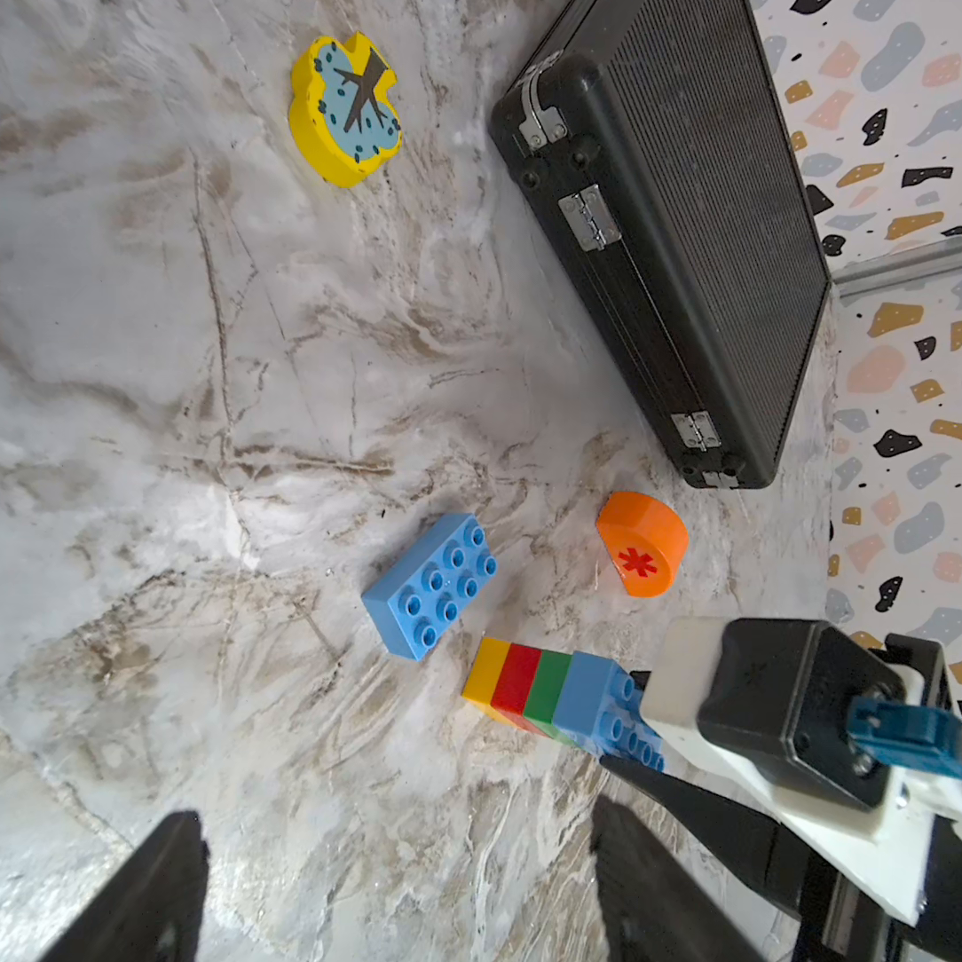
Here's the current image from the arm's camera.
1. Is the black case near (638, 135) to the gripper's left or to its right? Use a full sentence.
Relative to the end effector, the black case near (638, 135) falls on the right.
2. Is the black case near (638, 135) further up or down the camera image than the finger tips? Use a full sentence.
The black case near (638, 135) is further up in the camera image.
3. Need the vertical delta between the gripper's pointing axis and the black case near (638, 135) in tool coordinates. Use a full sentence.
To bring the jaws onto the black case near (638, 135) vertically in the wrist view, the gripper should travel 10.4 cm up.
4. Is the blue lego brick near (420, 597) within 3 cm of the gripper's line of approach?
No
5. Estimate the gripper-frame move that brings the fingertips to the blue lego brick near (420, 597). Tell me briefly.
Move 0.8 cm right, 6.3 cm down and 14.8 cm forward.
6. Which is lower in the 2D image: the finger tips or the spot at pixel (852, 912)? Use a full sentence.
In the 2D image, the spot at pixel (852, 912) appears lower than the finger tips.
